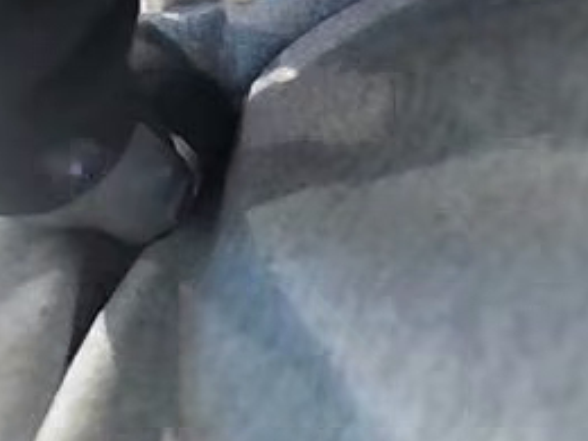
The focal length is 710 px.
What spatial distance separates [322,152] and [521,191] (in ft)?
0.079

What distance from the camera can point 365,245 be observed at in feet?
0.255

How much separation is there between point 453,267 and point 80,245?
0.048 meters

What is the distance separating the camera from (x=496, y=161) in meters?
0.075

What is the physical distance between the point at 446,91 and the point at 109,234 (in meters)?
0.047

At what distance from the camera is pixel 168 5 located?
13.4 centimetres

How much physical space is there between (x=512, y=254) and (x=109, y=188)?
4.9cm

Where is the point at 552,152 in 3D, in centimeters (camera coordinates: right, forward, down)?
(2.6, 7.2, -0.7)

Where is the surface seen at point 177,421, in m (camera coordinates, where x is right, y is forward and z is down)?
(-0.012, 0.077, 0.020)

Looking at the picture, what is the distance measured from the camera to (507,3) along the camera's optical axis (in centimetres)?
7.9

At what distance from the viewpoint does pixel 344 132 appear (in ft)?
0.278

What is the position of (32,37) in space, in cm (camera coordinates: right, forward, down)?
(-2.4, 6.4, -1.7)

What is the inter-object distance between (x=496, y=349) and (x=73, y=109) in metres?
0.049

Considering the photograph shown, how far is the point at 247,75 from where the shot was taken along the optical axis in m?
0.107

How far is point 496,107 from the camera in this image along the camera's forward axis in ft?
0.253

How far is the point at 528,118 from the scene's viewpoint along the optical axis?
2.95 inches

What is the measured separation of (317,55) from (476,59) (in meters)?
0.021

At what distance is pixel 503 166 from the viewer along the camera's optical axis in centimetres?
7.5
